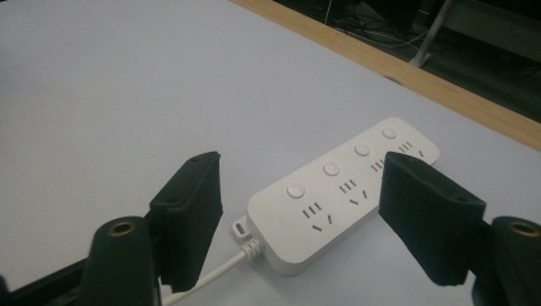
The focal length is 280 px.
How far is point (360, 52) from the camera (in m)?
0.440
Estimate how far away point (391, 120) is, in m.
0.297
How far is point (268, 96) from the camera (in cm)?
34.8
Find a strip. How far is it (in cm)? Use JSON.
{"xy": [338, 191], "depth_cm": 23.6}
